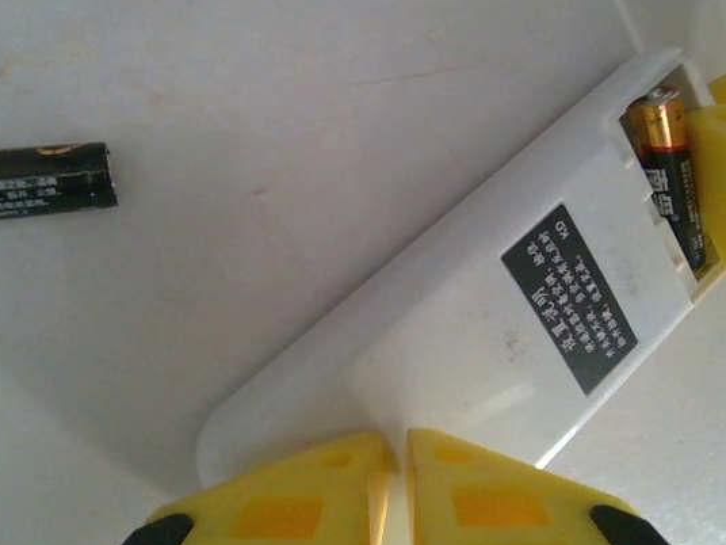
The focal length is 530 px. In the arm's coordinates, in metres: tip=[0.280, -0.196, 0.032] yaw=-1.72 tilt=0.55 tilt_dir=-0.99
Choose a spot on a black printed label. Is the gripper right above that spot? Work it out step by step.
Black printed label: pixel (550, 263)
Where the gripper would land: (385, 450)
Gap right in the picture ≈ 0.033 m
Gap up in the picture ≈ 0.032 m
Picture right, in the arm's axes = (cos(yaw), sin(yaw)) = (cos(-1.72), sin(-1.72)) = (-0.149, -0.989)
Picture up, in the arm's axes = (-sin(yaw), cos(yaw)) = (0.989, -0.149)
Move = gap right · picture right + gap up · picture up = 0.033 · (-0.149, -0.989) + 0.032 · (0.989, -0.149) = (0.027, -0.037) m
Goal = tip + move = (0.280, -0.196) + (0.027, -0.037) = (0.307, -0.233) m
Distance to move = √(0.027² + (-0.037)²) = 0.046 m
Lined up (within 0.02 m)? 0.046 ≥ 0.02, so no
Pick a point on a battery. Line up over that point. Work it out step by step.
Battery: pixel (30, 182)
Where the gripper would land: (385, 450)
Gap right in the picture ≈ -0.053 m
Gap up in the picture ≈ 0.048 m
Picture right, in the arm's axes = (cos(yaw), sin(yaw)) = (cos(-1.72), sin(-1.72)) = (-0.149, -0.989)
Picture up, in the arm's axes = (-sin(yaw), cos(yaw)) = (0.989, -0.149)
Move = gap right · picture right + gap up · picture up = -0.053 · (-0.149, -0.989) + 0.048 · (0.989, -0.149) = (0.055, 0.045) m
Goal = tip + move = (0.280, -0.196) + (0.055, 0.045) = (0.335, -0.151) m
Distance to move = √(0.055² + 0.045²) = 0.071 m
Lined up to begin with (within 0.02 m)? 0.071 ≥ 0.02, so no
